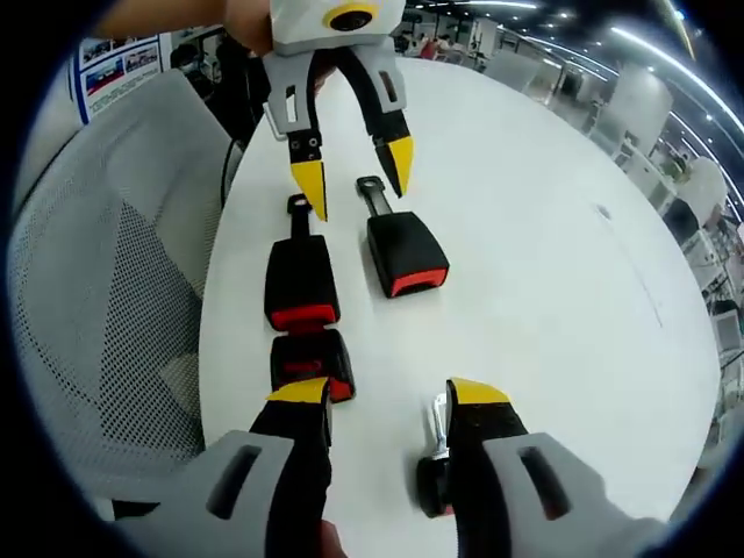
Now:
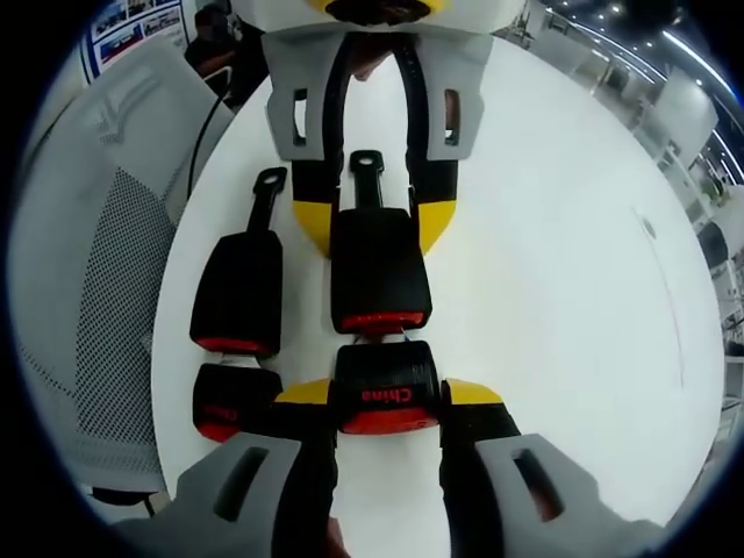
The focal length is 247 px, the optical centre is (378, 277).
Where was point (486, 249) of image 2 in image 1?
[469, 240]
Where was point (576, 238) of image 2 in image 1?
[535, 226]
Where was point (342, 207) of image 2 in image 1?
[362, 220]
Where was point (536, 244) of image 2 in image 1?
[504, 233]
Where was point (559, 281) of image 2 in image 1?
[527, 257]
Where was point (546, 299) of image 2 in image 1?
[519, 269]
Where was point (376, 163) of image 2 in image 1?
[377, 185]
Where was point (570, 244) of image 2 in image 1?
[530, 230]
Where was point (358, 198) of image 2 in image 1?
[376, 211]
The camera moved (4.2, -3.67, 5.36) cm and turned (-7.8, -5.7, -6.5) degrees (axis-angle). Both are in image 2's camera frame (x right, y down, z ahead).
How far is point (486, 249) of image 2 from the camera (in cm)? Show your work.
Same point in image 1: (469, 240)
Lens distortion: too large to triangulate
Depth ~ 16.9 cm
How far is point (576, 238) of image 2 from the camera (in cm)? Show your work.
Same point in image 1: (535, 226)
Lens distortion: too large to triangulate
Depth ~ 17.4 cm
